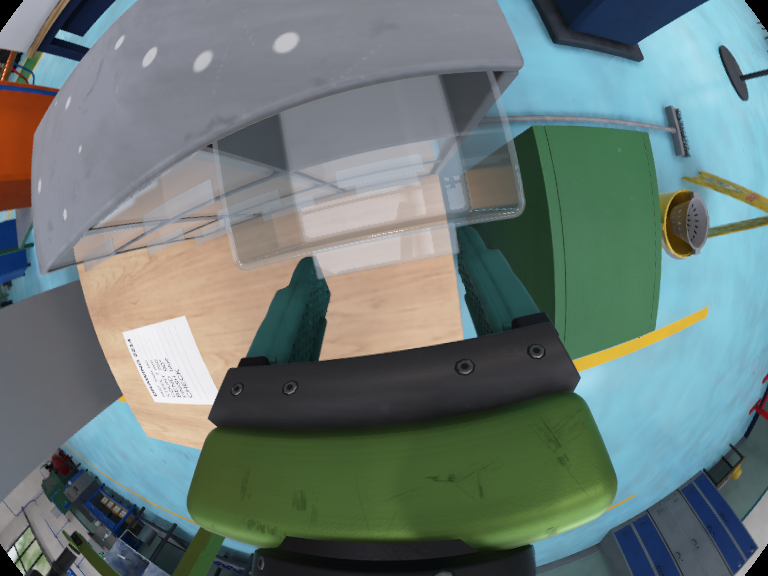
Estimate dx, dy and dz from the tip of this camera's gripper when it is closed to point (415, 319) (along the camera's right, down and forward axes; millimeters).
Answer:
(45, 61, 260)

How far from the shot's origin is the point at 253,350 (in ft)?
0.309

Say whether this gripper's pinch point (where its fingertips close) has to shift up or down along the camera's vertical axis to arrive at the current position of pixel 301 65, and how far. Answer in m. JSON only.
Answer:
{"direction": "up", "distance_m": 0.066}

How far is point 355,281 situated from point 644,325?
1.883 feet

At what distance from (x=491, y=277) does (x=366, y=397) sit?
0.066 metres

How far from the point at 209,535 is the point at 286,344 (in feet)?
1.431

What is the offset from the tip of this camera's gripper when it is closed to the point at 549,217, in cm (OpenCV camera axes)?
(24.6, -9.2, 20.5)

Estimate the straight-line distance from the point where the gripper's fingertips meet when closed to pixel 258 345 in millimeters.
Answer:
84

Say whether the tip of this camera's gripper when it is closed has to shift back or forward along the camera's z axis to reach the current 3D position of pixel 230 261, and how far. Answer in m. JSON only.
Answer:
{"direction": "forward", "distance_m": 0.260}

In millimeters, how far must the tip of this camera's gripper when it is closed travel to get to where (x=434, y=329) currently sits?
283

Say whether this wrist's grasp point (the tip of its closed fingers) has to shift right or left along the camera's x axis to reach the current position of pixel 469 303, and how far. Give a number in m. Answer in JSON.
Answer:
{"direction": "right", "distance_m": 0.037}

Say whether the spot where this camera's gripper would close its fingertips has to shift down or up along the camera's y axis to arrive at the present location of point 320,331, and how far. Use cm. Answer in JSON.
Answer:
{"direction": "down", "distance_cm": 3.5}

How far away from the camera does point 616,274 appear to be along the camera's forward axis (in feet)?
1.201

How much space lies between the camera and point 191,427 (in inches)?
21.28

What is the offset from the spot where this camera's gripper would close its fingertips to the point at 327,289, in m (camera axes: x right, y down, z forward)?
(-0.035, 0.015, 0.007)

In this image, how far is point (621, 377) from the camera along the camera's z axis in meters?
1.073

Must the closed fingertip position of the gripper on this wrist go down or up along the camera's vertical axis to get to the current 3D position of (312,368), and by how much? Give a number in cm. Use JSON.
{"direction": "down", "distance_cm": 3.5}

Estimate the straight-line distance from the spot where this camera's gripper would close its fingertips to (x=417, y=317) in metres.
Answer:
0.270

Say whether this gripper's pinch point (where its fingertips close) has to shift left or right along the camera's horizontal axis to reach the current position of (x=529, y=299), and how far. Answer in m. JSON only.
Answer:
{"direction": "right", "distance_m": 0.046}

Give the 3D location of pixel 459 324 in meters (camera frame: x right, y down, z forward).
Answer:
(0.115, 0.055, 0.410)
